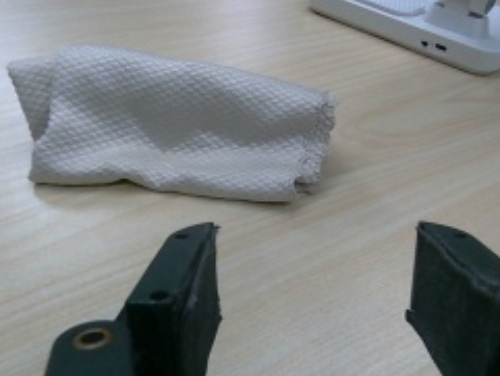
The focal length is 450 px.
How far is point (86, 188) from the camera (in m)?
0.200
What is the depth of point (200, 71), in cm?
19.9
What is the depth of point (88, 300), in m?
0.158
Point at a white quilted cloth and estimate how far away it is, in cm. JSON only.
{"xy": [193, 127], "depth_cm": 20.7}
